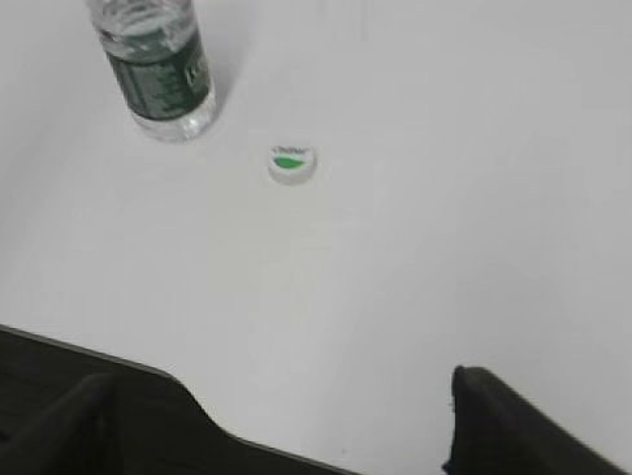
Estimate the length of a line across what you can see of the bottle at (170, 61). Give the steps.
Actual span ~ 5.4 cm
Endpoints: (116, 75), (203, 53)
Span in the image = sqrt((203 - 116)**2 + (75 - 53)**2) = 90 px
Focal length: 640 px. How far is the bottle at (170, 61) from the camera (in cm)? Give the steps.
Distance from the camera = focal length * actual span / span in the image = 640 * 5.4 / 90 = 38.4 cm
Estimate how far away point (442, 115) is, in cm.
43.4
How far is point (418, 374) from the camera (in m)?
0.358
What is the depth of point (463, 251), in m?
0.389
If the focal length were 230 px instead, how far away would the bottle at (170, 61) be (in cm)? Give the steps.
Distance from the camera = focal length * actual span / span in the image = 230 * 5.4 / 90 = 13.8 cm
